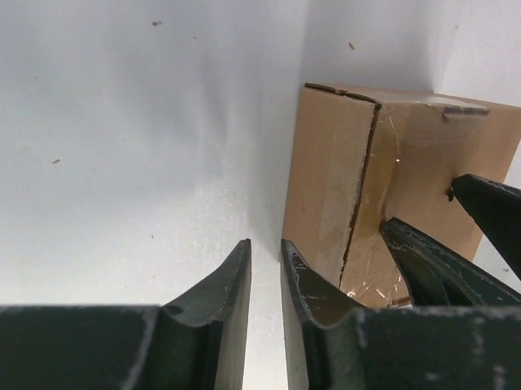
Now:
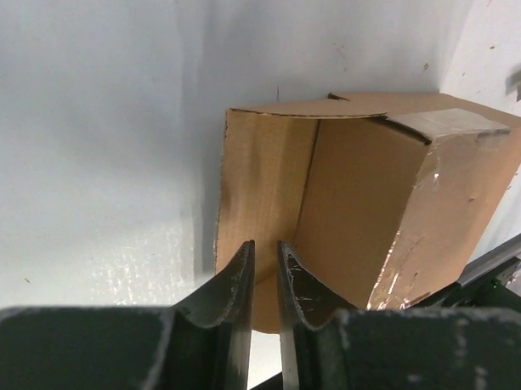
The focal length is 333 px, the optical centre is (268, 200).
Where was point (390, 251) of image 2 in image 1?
moved
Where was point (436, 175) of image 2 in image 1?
moved
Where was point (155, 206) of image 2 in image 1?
[250, 196]
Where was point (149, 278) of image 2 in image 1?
hidden
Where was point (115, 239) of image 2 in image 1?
[217, 216]
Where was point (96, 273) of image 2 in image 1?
[197, 242]
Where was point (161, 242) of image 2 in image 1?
[247, 228]
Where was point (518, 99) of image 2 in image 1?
out of view
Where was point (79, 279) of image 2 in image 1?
[184, 245]
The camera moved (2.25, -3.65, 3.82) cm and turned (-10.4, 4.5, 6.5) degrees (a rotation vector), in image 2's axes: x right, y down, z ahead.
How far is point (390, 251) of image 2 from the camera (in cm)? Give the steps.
In image 1: it moved, so can't triangulate
Depth ≈ 14.8 cm
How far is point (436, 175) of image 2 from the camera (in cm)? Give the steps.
In image 1: it moved, so can't triangulate
Depth ≈ 13.8 cm
